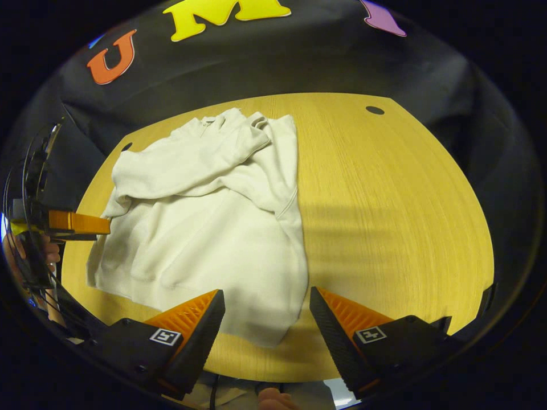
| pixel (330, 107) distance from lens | 42.8 centimeters |
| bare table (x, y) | (387, 228) |
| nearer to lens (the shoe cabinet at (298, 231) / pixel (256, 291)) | not found |
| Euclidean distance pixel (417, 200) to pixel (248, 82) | 59.6 centimeters |
